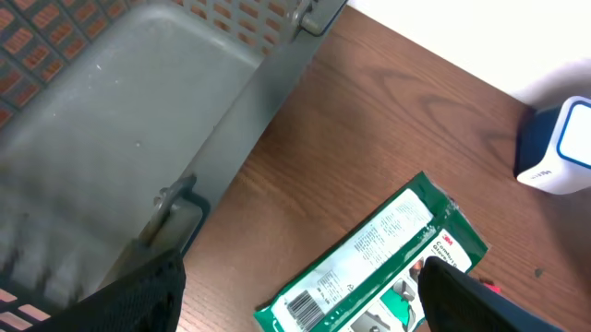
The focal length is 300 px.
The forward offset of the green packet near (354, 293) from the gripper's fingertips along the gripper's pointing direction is 18.2 centimetres.
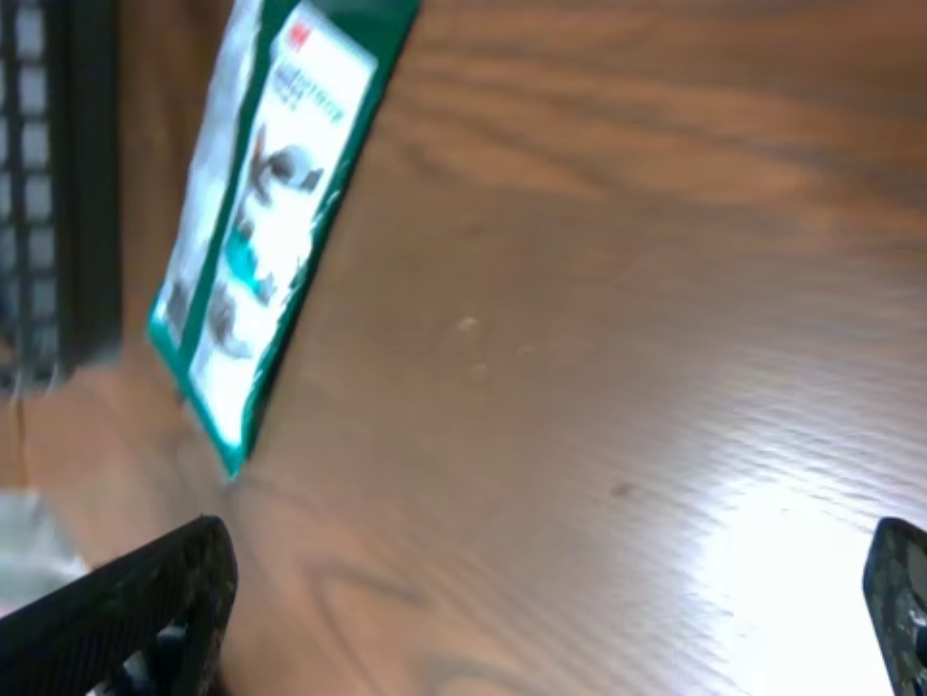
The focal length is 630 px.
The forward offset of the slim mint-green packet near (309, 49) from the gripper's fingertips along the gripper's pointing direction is 21.9 centimetres.
